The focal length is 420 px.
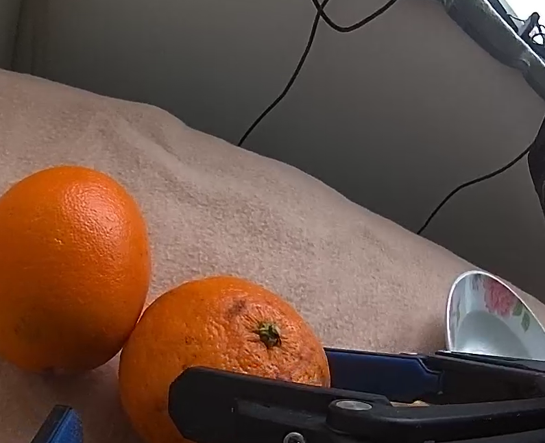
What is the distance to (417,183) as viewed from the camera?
470 mm

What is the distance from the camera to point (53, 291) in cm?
10.5

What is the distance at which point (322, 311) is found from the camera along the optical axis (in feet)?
0.71

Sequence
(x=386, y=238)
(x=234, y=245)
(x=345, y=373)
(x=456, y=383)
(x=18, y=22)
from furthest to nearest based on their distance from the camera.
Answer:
(x=18, y=22)
(x=386, y=238)
(x=234, y=245)
(x=345, y=373)
(x=456, y=383)

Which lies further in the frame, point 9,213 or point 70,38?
point 70,38

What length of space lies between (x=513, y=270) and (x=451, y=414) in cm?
61.3

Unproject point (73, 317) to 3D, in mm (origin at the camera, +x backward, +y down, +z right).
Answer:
(-107, 26, -56)

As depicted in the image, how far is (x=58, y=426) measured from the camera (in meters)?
0.09

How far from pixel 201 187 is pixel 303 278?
76 millimetres

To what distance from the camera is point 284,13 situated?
0.35 m

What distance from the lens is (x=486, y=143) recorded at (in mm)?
434

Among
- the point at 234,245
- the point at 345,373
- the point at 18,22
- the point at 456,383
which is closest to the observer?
the point at 456,383

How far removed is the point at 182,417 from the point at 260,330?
1.42 inches

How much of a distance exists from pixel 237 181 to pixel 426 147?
0.27 metres

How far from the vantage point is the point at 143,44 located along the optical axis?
0.37m

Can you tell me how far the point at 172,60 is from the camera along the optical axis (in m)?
0.38

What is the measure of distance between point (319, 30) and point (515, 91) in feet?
0.74

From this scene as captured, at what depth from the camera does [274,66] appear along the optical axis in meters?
0.38

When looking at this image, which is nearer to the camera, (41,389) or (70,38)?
(41,389)

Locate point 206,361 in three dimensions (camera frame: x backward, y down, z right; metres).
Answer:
(-0.108, 0.037, -0.018)

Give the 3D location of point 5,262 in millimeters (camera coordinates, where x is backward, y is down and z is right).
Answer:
(-102, 9, -75)

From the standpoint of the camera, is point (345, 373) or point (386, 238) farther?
point (386, 238)
